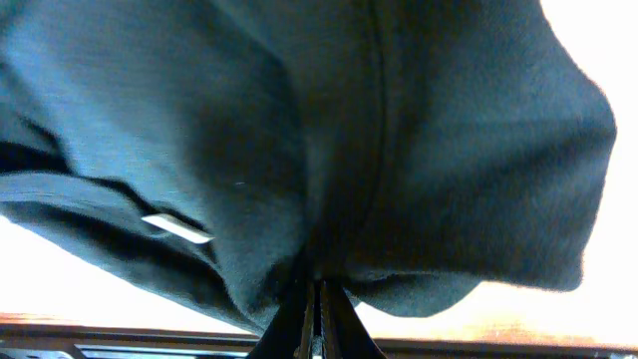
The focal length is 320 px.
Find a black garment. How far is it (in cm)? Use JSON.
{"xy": [373, 136], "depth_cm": 15.1}
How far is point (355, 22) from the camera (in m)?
0.134
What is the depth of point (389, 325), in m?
0.283
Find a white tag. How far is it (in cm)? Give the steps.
Location: (162, 220)
Opposite edges: (150, 215), (209, 241)
Size in the image = sqrt((209 - 150)^2 + (241 - 215)^2) = 64 px
True size: about 3.6 cm
Depth = focal length * true size / size in the image = 320 * 3.6 / 64 = 18.0 cm
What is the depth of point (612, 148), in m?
0.162
